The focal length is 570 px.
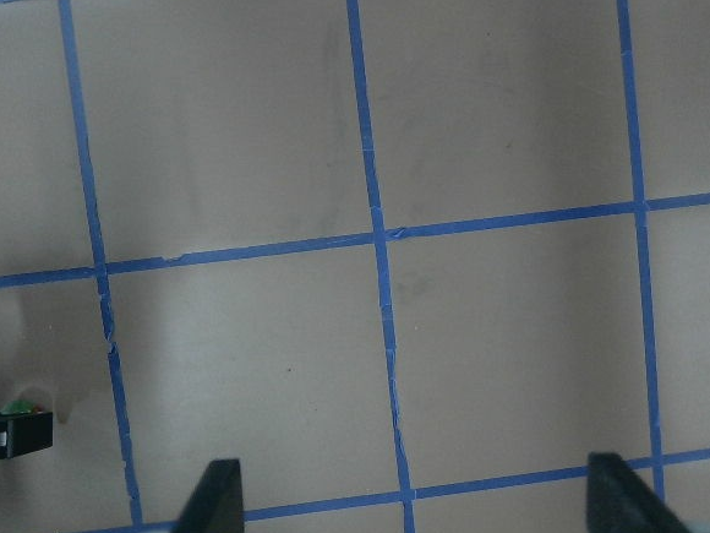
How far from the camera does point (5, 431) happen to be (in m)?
0.407

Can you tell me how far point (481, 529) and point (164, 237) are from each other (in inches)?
15.39

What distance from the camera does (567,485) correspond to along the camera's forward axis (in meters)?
0.521

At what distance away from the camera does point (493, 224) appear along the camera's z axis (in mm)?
502

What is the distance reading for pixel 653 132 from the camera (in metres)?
0.498

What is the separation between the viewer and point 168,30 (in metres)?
0.483

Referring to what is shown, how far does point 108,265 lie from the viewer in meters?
0.496

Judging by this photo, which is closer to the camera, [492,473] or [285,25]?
[285,25]

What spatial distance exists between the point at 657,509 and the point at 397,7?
1.508 feet

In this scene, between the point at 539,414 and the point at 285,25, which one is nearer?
the point at 285,25

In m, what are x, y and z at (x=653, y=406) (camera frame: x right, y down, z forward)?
(0.275, 0.129, 0.518)

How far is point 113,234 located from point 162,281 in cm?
5.7

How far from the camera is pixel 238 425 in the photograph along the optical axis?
0.510 metres

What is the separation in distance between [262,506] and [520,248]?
329mm

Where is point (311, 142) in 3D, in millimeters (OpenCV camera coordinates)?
(-38, -107, 493)

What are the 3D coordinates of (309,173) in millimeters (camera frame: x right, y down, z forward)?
(-40, -81, 495)

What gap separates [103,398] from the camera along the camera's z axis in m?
0.504

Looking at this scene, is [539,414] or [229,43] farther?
[539,414]

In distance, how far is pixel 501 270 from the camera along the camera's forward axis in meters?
0.505

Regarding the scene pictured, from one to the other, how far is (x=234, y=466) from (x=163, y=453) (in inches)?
16.20

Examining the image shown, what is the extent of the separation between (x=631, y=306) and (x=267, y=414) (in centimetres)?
34.2
